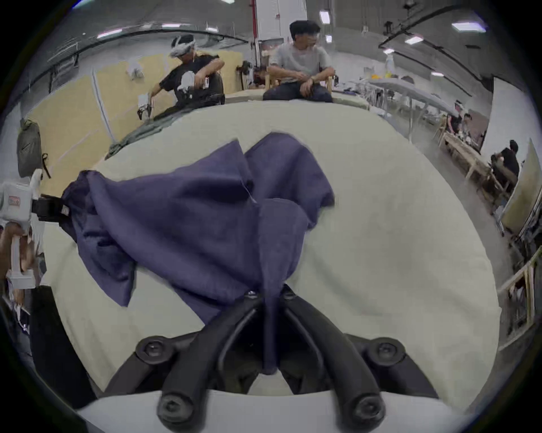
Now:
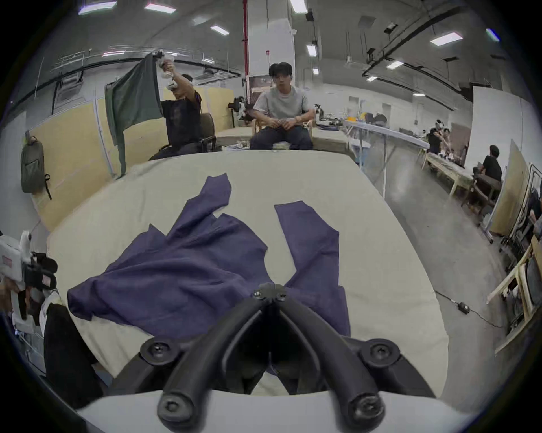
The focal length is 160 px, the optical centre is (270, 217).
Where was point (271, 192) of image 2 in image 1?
[298, 129]
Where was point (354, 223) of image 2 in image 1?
[403, 167]
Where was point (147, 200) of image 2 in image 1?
[148, 149]
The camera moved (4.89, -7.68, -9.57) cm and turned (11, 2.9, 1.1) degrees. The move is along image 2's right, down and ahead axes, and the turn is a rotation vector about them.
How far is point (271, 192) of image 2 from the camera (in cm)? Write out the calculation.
Match in image 1: (298, 129)
Lens distortion: too large to triangulate
Depth ≈ 52.4 cm
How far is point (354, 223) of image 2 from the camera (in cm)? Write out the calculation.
Match in image 1: (403, 167)
Lens distortion: too large to triangulate
Depth ≈ 38.5 cm
